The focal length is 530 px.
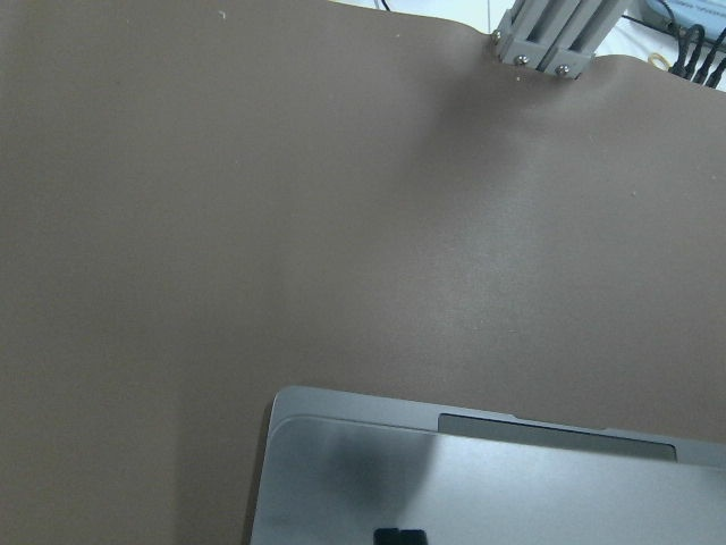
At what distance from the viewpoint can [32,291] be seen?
269 millimetres

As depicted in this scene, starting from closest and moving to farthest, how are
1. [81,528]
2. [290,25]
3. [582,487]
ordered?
[81,528]
[582,487]
[290,25]

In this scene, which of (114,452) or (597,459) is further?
(597,459)

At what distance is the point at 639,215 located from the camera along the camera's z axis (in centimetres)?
36.4

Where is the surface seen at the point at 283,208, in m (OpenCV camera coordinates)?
(-0.048, -0.040, 0.315)

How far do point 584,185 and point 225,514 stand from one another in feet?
0.99

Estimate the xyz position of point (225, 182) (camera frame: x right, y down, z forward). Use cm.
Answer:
(-8.2, -5.6, 31.4)

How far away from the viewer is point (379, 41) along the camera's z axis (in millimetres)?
382

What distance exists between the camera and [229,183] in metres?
0.32

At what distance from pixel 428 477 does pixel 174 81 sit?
0.921 ft

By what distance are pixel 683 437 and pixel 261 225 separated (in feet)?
0.90

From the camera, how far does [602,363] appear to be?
0.31m

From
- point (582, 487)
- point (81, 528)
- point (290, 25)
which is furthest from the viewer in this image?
point (290, 25)

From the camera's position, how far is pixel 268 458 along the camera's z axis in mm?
252

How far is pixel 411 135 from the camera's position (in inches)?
13.95

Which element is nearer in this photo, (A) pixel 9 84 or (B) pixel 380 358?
(B) pixel 380 358

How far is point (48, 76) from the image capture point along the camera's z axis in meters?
0.32

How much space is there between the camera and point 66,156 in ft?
0.99

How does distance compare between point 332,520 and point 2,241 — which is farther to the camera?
point 2,241

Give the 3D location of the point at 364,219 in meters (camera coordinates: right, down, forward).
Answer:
(0.001, -0.034, 0.322)

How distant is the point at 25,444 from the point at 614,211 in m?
0.37

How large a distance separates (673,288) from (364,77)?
0.821 ft

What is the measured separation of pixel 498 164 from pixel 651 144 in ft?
0.42
